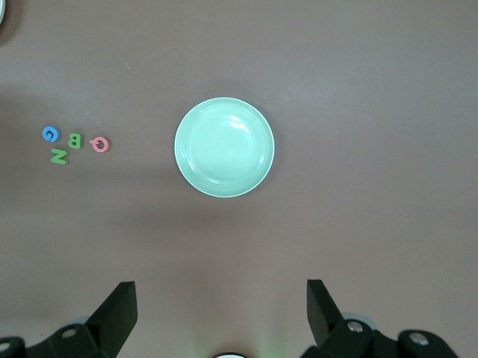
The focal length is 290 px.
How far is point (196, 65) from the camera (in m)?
0.57
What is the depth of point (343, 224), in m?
0.62
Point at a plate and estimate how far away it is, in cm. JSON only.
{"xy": [225, 138], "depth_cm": 58.9}
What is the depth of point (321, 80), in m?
0.56
